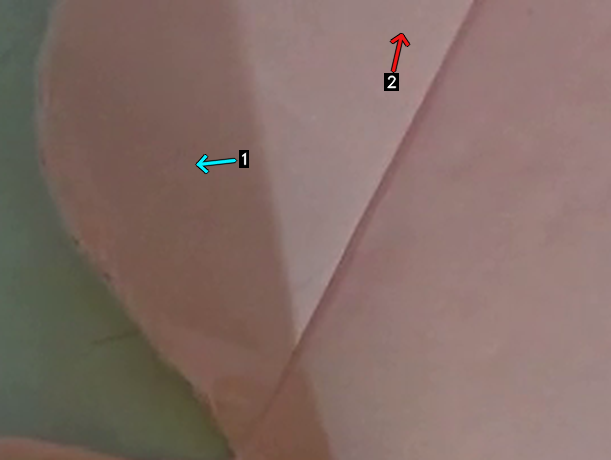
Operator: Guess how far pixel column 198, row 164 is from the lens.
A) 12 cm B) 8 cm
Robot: B)
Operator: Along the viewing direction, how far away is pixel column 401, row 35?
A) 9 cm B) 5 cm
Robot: A)
